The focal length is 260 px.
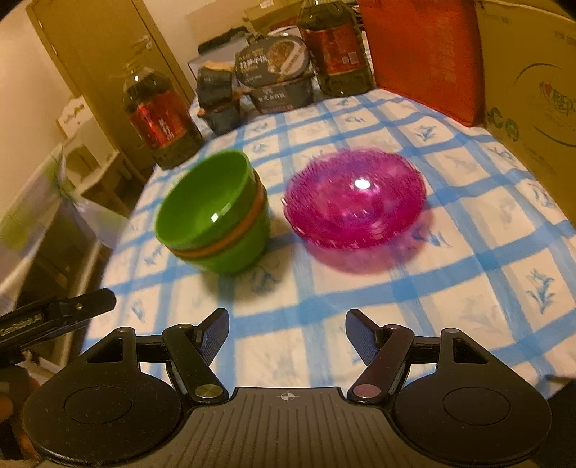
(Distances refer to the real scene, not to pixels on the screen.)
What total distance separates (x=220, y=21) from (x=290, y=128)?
4.717 ft

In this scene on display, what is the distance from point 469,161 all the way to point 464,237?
16.6 centimetres

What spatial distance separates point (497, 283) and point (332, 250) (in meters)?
0.212

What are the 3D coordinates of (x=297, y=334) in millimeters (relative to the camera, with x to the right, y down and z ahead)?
(12, 95, 288)

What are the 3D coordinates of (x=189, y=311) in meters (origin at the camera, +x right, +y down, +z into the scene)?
(-0.137, 0.089, 0.358)

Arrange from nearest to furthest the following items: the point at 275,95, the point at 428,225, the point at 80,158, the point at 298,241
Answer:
the point at 428,225 → the point at 298,241 → the point at 275,95 → the point at 80,158

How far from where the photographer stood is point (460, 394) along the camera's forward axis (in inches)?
1.93

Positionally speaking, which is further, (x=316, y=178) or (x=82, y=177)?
(x=82, y=177)

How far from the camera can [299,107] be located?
654 mm

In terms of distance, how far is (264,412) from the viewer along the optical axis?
5.1cm

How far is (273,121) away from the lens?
0.649 meters

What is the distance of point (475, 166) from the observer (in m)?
0.342

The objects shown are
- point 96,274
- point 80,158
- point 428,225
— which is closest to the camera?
point 428,225

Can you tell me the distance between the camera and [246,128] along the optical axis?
2.236 feet

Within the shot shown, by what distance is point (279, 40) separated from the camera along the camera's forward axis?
0.537 metres

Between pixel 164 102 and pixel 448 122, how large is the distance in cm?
67.0

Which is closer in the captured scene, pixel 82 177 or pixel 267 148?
pixel 267 148

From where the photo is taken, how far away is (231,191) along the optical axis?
15.46 inches

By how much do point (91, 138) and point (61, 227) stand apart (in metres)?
0.748

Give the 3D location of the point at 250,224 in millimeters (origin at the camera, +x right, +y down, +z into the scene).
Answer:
(-41, -27, 301)

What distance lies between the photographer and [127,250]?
51.7 centimetres

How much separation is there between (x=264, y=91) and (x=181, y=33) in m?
1.420
